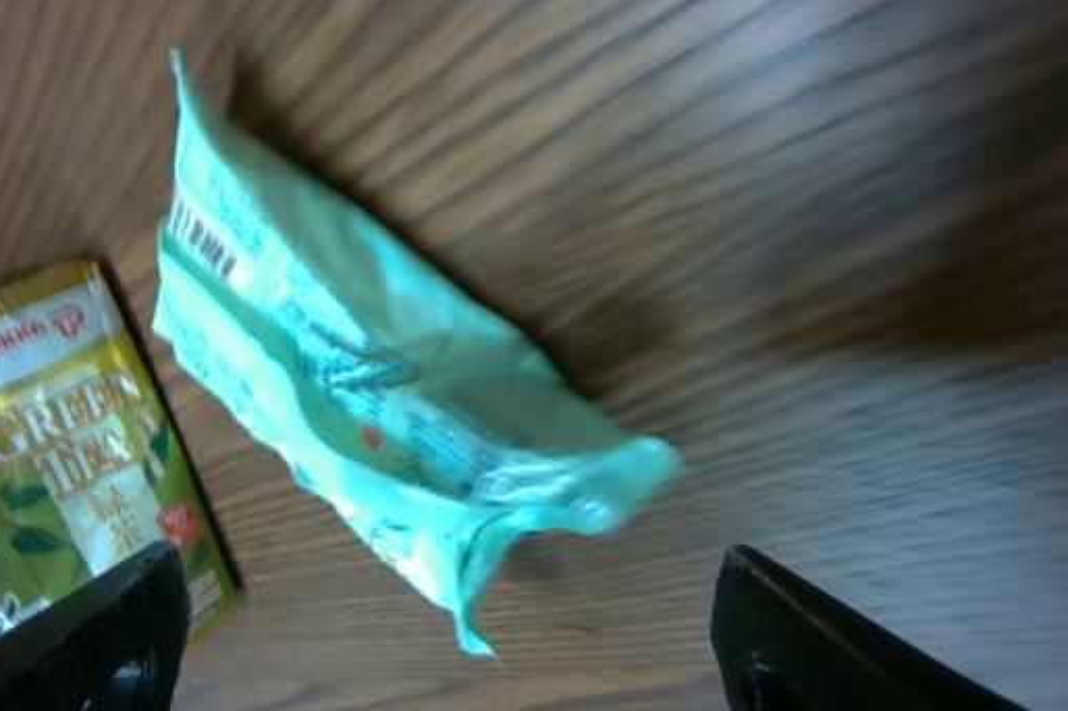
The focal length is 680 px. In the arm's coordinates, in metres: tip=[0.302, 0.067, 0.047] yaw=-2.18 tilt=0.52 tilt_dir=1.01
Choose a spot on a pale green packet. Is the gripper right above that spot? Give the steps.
Pale green packet: at (418, 412)
Spot straight below the gripper: (517, 486)
Gap right in the picture ≈ -0.020 m
Gap up in the picture ≈ 0.008 m
Picture right, in the arm's axes = (cos(yaw), sin(yaw)) = (cos(-2.18), sin(-2.18)) = (-0.572, -0.820)
Picture up, in the arm's axes = (-sin(yaw), cos(yaw)) = (0.820, -0.572)
Move = gap right × picture right + gap up × picture up = -0.020 × (-0.572, -0.820) + 0.008 × (0.820, -0.572) = (0.018, 0.012) m
New position = tip + move = (0.302, 0.067) + (0.018, 0.012) = (0.320, 0.079) m
Length of the move = √(0.018² + 0.012²) = 0.022 m
Lined up (within 0.02 m)? 0.022 ≥ 0.02, so no
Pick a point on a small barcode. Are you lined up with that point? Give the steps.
Small barcode: at (188, 225)
Spot straight below the gripper: (517, 486)
Gap right in the picture ≈ -0.081 m
Gap up in the picture ≈ 0.032 m
Picture right, in the arm's axes = (cos(yaw), sin(yaw)) = (cos(-2.18), sin(-2.18)) = (-0.572, -0.820)
Picture up, in the arm's axes = (-sin(yaw), cos(yaw)) = (0.820, -0.572)
Move = gap right × picture right + gap up × picture up = -0.081 × (-0.572, -0.820) + 0.032 × (0.820, -0.572) = (0.073, 0.048) m
New position = tip + move = (0.302, 0.067) + (0.073, 0.048) = (0.375, 0.115) m
Length of the move = √(0.073² + 0.048²) = 0.087 m
Lined up (within 0.02 m)? 0.087 ≥ 0.02, so no
